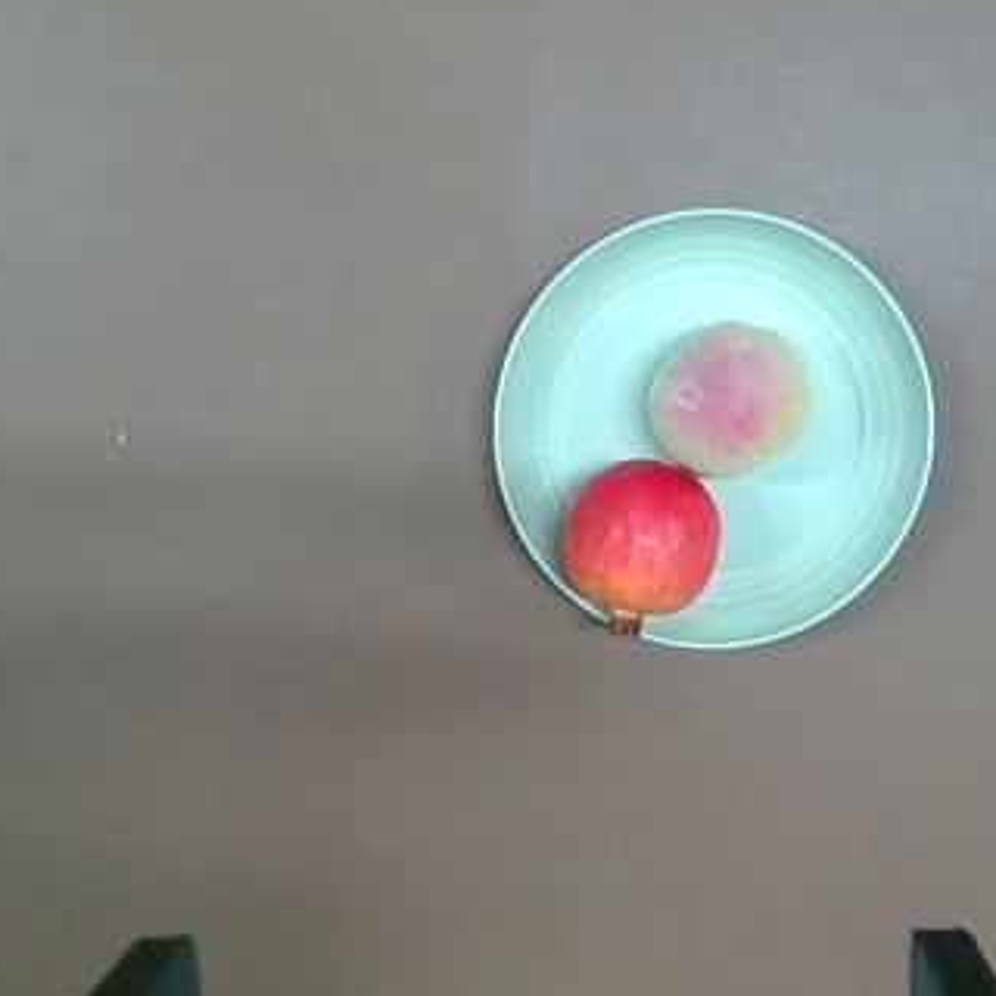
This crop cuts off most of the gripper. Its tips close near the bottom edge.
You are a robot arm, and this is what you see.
how far is the fruit seen at (639,549) in front of gripper along the direction its pointing
=> 411 mm.
Test item: indicate whether the fruit seen at (639,549) is located left or right of the gripper.
=> Right.
